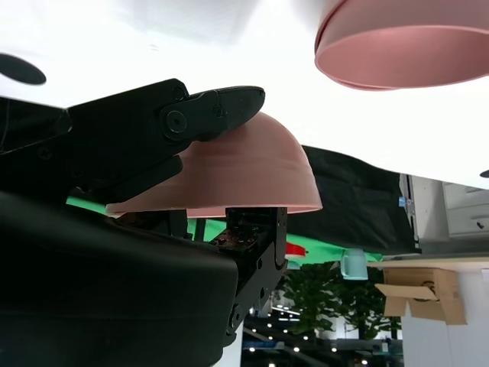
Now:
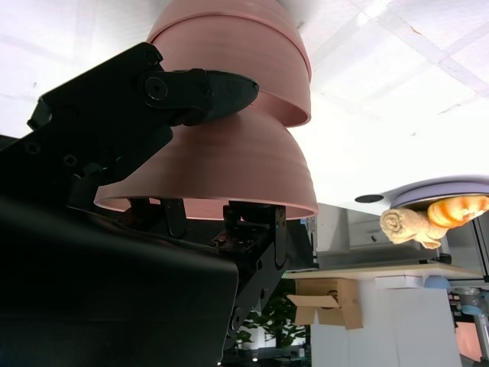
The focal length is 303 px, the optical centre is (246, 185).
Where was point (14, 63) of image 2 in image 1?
[170, 53]
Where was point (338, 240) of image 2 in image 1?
[433, 227]
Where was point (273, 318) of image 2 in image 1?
[356, 308]
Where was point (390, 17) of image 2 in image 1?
out of view
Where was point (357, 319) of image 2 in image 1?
[460, 315]
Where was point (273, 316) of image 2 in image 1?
[355, 306]
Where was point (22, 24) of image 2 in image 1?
[187, 15]
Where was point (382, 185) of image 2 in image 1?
out of view
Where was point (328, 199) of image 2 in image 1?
[444, 175]
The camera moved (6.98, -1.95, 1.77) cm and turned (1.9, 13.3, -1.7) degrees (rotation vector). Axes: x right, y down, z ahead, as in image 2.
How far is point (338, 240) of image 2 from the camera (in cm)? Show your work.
In image 1: (433, 227)
Lens distortion: small
With the camera's turn undone = (433, 227) rotated by (-1.9, -13.3, 1.7) degrees = (346, 236)
Disparity in x = 346 − 338 = 8 px, too small to triangulate
Estimated depth ≈ 180.6 cm
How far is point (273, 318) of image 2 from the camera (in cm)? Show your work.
In image 1: (356, 308)
Lens distortion: small
With the camera's turn undone = (356, 308) rotated by (-1.9, -13.3, 1.7) degrees = (279, 315)
Disparity in x = 279 − 273 = 6 px, too small to triangulate
Estimated depth ≈ 345.7 cm
